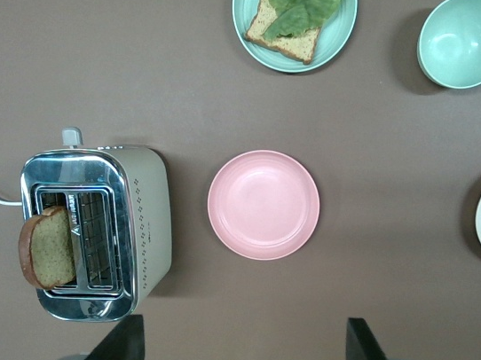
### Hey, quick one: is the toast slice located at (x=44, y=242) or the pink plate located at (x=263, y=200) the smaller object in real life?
The toast slice.

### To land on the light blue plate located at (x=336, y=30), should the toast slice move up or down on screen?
Up.

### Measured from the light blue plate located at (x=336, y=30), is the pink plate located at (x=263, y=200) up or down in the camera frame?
Down.

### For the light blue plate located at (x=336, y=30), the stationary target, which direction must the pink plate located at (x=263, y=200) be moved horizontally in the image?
Right.

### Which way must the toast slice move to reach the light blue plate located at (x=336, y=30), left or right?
Right.

